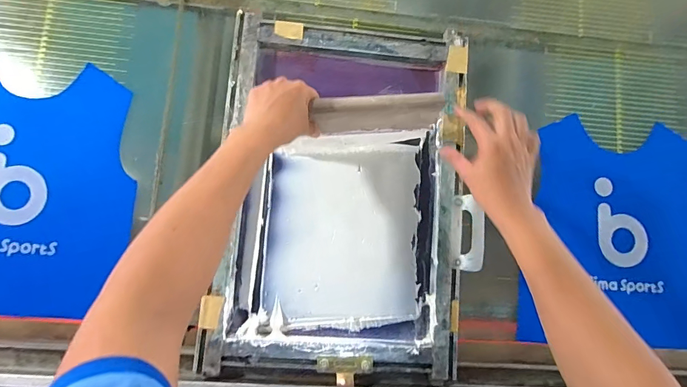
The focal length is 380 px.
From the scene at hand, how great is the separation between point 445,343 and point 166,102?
1.997 ft

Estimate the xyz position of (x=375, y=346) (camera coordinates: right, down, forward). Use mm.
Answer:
(50, 238, 601)

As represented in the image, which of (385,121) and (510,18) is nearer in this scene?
(385,121)

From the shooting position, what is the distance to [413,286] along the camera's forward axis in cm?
64.3

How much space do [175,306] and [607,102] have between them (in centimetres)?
80.1

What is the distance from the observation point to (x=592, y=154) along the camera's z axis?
707 mm

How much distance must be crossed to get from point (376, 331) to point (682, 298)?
552mm

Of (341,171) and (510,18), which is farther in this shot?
(510,18)

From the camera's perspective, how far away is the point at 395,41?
660mm

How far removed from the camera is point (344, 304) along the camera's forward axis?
2.068ft

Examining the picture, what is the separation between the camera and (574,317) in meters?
0.402

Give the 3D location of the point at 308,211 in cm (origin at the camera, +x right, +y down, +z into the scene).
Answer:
(-5.8, 2.9, 63.5)

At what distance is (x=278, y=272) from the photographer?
0.622 metres

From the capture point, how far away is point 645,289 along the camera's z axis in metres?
0.682

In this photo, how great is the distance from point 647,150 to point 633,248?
0.185 m

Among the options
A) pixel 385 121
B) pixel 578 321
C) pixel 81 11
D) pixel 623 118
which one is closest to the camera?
pixel 578 321

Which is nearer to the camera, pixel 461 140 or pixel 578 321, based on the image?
pixel 578 321

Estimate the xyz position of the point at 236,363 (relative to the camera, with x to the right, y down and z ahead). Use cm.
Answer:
(-16.4, 25.9, 58.7)

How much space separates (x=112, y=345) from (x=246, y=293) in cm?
36.3

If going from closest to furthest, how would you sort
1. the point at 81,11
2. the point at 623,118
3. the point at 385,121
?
the point at 385,121
the point at 81,11
the point at 623,118

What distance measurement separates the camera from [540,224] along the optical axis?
452 millimetres

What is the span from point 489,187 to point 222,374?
0.485m

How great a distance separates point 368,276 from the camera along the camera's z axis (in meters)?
0.642
